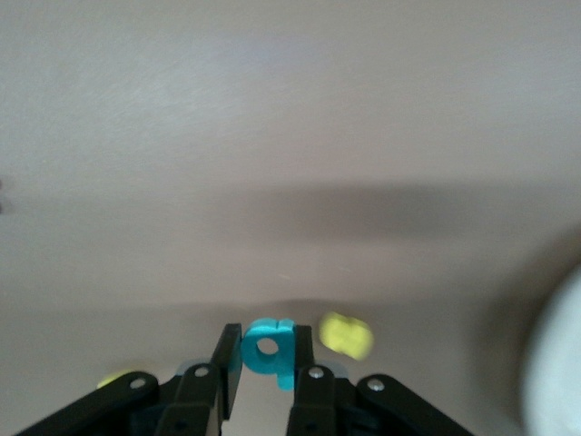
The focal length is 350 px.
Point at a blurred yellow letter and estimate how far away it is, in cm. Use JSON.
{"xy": [346, 334], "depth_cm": 20.0}
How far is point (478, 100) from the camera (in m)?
0.180
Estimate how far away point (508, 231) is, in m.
0.193
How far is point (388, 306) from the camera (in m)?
0.202
